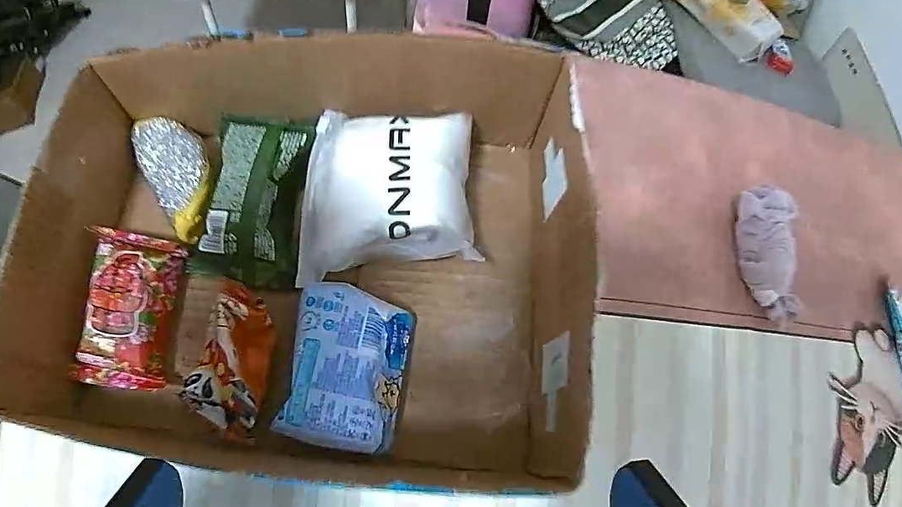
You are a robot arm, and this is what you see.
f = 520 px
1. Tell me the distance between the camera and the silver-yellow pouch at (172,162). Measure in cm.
34.3 centimeters
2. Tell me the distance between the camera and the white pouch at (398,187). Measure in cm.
30.3 centimeters
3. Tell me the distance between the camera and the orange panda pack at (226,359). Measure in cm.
28.7 centimeters
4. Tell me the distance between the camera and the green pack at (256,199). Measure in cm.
32.8 centimeters
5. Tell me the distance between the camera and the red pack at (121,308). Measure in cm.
31.1 centimeters
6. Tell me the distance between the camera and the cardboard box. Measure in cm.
29.2 centimeters
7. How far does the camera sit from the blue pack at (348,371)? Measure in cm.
29.5 centimeters
